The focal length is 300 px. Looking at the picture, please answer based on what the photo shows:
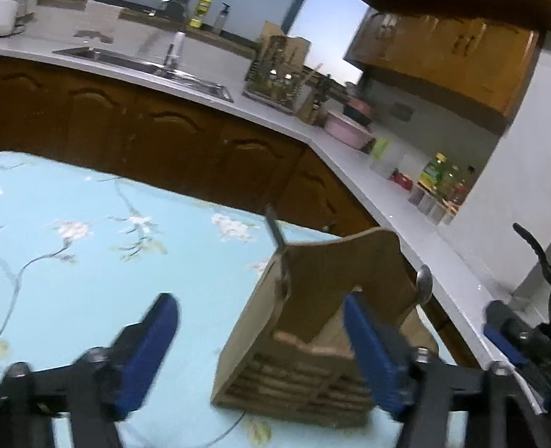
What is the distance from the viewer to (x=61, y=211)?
1.013ft

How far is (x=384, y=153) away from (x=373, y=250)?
109.5 centimetres

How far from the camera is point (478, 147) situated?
3.369 feet

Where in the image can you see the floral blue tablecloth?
[56,279]

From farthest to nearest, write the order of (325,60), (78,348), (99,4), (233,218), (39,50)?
1. (325,60)
2. (99,4)
3. (39,50)
4. (233,218)
5. (78,348)

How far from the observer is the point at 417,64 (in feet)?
3.48

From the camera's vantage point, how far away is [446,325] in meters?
0.51

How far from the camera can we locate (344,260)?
0.728ft

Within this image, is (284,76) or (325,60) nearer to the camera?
(284,76)

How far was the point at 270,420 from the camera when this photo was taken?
23.1cm

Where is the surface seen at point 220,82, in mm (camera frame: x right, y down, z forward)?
(-290, -773, 1472)

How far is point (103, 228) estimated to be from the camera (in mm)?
329

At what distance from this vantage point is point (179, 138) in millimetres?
1088

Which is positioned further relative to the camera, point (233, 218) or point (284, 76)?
point (284, 76)

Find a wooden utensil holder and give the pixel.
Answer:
[311,337]

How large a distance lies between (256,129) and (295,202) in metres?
0.33

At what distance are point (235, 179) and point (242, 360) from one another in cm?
111.3

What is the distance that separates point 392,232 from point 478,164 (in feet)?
3.71

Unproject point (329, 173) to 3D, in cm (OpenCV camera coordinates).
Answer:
(19.3, -17.9, 104.4)
